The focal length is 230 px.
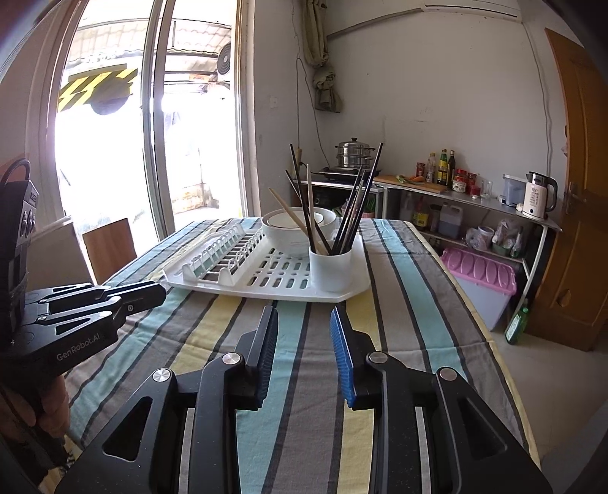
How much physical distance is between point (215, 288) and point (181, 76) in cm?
340.8

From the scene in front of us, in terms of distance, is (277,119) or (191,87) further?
(191,87)

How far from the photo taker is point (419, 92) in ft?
4.10

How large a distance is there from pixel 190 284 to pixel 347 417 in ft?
1.09

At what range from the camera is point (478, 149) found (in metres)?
1.13

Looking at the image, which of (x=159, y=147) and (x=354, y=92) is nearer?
(x=159, y=147)

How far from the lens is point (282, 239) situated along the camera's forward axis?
0.44 meters

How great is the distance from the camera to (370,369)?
75 millimetres

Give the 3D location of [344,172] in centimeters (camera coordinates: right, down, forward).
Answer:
(28.1, -54.8, 146.6)

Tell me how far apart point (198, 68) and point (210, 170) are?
5.430ft

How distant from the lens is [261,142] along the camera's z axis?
1.46 m

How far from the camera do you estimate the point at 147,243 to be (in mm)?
1220

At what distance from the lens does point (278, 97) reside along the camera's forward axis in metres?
1.40

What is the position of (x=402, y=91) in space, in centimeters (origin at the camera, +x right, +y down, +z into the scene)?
(76.1, -123.6, 133.0)

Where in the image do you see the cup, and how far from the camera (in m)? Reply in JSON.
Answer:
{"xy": [330, 268], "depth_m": 0.346}

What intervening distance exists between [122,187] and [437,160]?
6.732 ft

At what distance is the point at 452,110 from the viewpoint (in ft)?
3.77
